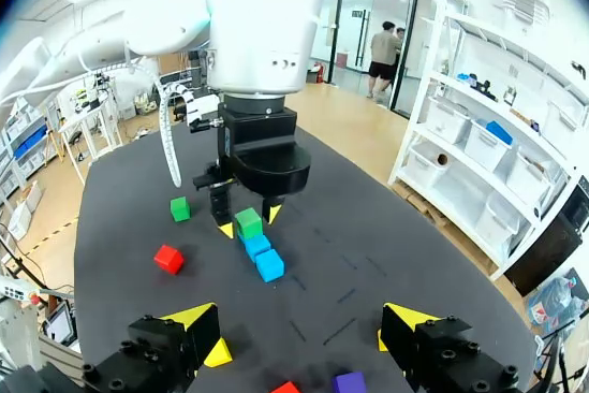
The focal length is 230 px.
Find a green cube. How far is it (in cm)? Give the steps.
Pixel: (250, 227)
Edge pixels: (244, 211), (253, 236)
Span in pixels = √((253 - 244)² + (236 - 211)²) = 27 px
True span ≈ 3.8 cm
Distance = focal length · true span / span in pixels = 230 · 3.8 / 27 = 32.4 cm
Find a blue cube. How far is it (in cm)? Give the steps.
Pixel: (269, 262)
Edge pixels: (264, 252), (276, 278)
Span in pixels = √((276 - 264)² + (278 - 252)²) = 29 px
True span ≈ 4.0 cm
Distance = focal length · true span / span in pixels = 230 · 4.0 / 29 = 31.7 cm
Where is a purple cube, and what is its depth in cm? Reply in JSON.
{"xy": [348, 386], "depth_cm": 20.2}
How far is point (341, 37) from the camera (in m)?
2.729
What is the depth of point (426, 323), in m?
0.075
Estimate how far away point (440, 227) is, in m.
1.461
